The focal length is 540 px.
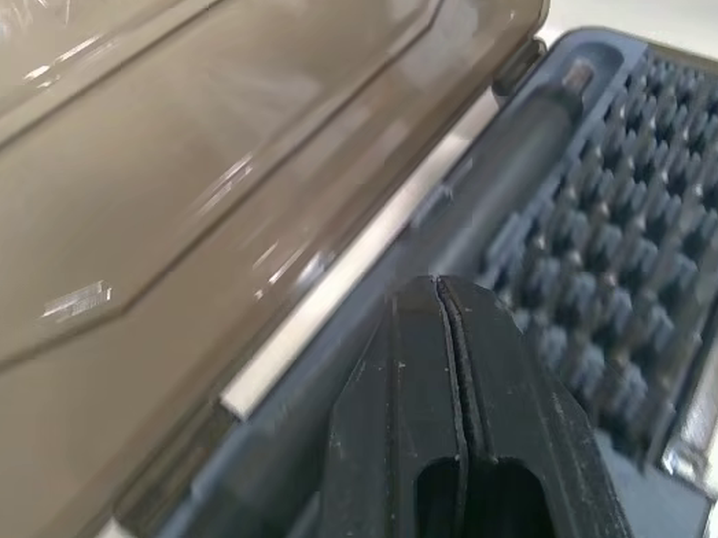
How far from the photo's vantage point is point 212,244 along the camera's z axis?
0.480ft

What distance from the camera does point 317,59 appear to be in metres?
0.167

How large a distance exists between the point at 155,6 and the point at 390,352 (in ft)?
0.401

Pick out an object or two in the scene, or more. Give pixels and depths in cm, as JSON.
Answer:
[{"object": "screwdriver bit case", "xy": [661, 262], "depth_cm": 12.1}]

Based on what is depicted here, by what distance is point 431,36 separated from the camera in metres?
0.185

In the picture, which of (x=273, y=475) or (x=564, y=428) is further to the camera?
(x=273, y=475)

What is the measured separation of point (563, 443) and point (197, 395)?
0.109m

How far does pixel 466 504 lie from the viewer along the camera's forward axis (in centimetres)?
6.1

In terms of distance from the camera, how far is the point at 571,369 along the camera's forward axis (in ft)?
0.367

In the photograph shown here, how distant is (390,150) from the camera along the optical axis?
0.181 metres

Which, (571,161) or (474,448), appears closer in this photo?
(474,448)

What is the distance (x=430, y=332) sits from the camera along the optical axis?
0.074 meters

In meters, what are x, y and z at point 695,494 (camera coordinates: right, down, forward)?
(0.061, 0.041, 0.096)

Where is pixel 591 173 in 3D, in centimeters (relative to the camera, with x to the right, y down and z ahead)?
(6.1, -2.5, 13.8)

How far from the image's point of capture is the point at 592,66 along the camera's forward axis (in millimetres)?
160

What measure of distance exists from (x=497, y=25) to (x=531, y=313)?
12.4 centimetres

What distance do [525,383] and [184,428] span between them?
98mm

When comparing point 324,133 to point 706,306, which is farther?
point 324,133
